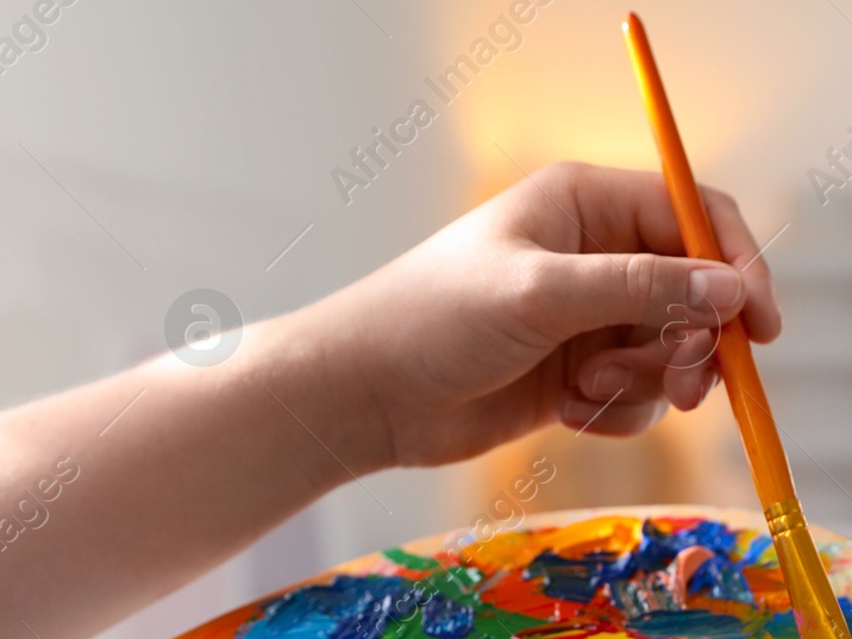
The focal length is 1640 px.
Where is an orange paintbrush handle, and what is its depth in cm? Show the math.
Position in the image: (709, 245)
Edges: (630, 12), (778, 500)
Span in the image = √((778 − 630)² + (500 − 12)²) = 510 px
Physical span ≈ 15.8 cm
Distance = focal length × physical span ÷ span in the image = 1640 × 15.8 ÷ 510 = 50.8 cm
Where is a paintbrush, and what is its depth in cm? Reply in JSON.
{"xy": [759, 430], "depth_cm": 49.4}
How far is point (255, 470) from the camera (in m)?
0.550
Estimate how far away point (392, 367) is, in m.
0.555
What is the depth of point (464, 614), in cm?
52.3
